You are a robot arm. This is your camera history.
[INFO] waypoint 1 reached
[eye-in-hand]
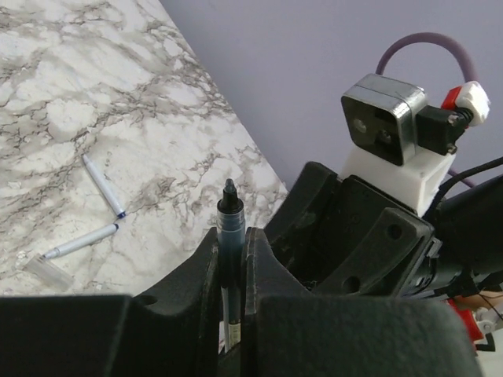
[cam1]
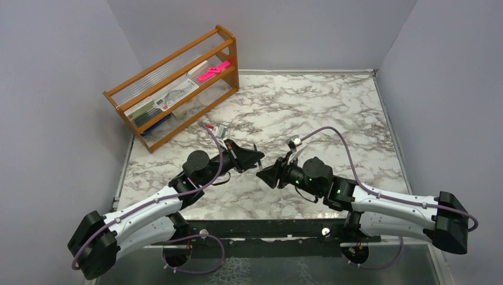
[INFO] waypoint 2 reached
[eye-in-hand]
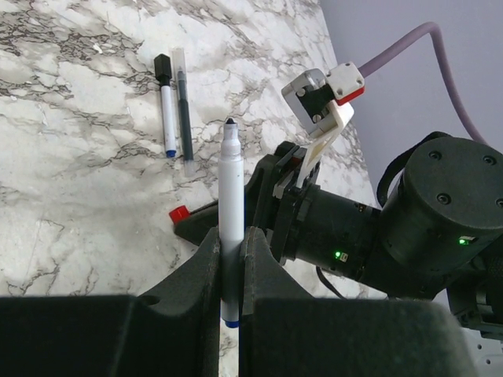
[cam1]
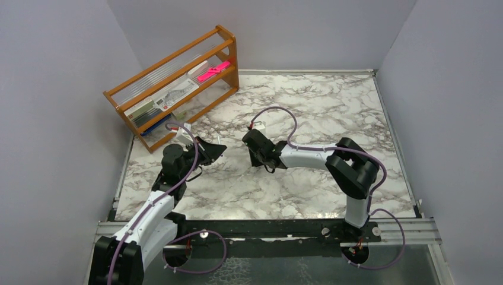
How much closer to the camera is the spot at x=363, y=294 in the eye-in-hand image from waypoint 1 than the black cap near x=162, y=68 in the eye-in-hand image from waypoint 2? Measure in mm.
167mm

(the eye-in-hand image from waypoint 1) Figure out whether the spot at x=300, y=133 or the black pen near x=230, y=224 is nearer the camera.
The black pen near x=230, y=224

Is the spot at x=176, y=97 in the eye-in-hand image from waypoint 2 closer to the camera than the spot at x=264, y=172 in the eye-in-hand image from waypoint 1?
Yes

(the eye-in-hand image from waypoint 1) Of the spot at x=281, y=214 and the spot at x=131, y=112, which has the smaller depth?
The spot at x=281, y=214

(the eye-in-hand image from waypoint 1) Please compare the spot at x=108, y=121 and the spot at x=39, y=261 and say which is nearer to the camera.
The spot at x=39, y=261

